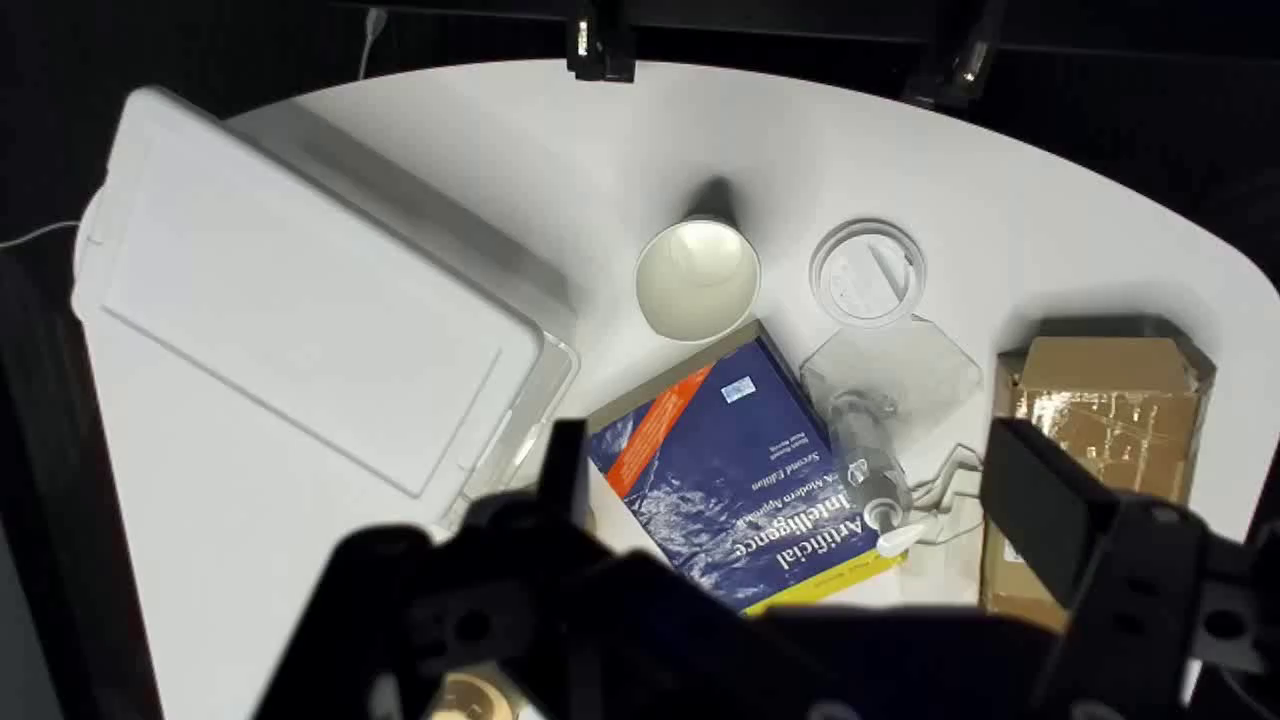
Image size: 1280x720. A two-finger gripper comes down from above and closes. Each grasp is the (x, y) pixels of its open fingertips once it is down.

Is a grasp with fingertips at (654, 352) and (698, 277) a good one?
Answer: Yes

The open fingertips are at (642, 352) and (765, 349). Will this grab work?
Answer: No

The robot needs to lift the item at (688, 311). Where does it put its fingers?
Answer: [[625, 267], [724, 338]]

